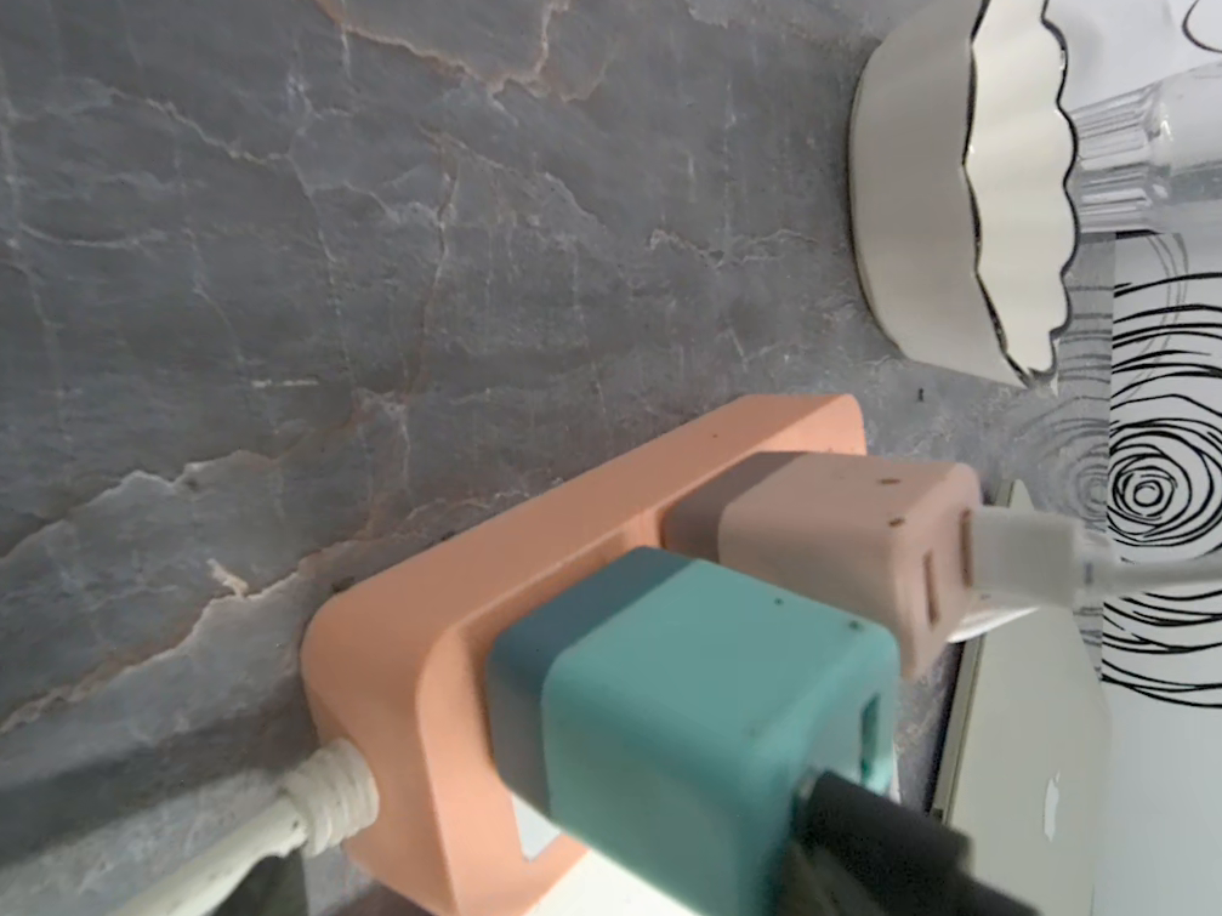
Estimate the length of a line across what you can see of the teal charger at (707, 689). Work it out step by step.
Actual span ≈ 4.2 cm
Edges: (605, 854), (772, 586)
Span in pixels = sqrt((772 - 605)^2 + (854 - 586)^2) = 316 px
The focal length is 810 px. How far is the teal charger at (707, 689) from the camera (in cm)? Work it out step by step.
Distance = focal length * actual span / span in pixels = 810 * 4.2 / 316 = 10.8 cm
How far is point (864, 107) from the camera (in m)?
0.28
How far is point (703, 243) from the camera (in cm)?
22.1
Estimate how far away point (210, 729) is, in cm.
12.4
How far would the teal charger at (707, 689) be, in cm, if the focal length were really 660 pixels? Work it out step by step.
Distance = focal length * actual span / span in pixels = 660 * 4.2 / 316 = 8.8 cm
